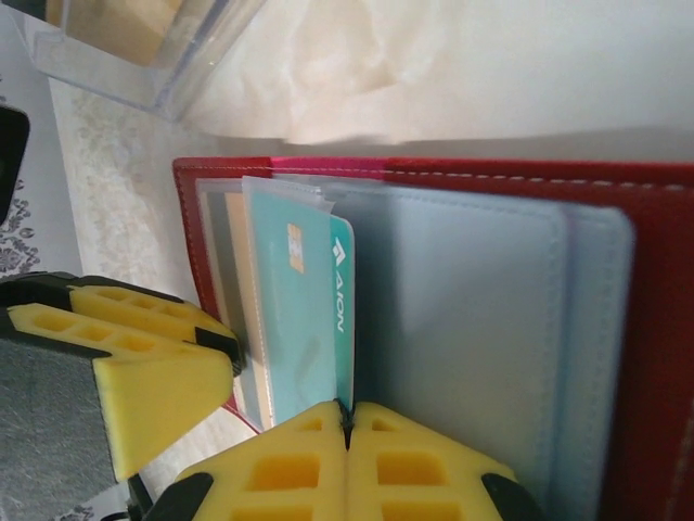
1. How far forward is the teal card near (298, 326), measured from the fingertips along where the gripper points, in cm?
Close to 2 cm.
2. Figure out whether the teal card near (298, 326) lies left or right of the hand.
Should be left.
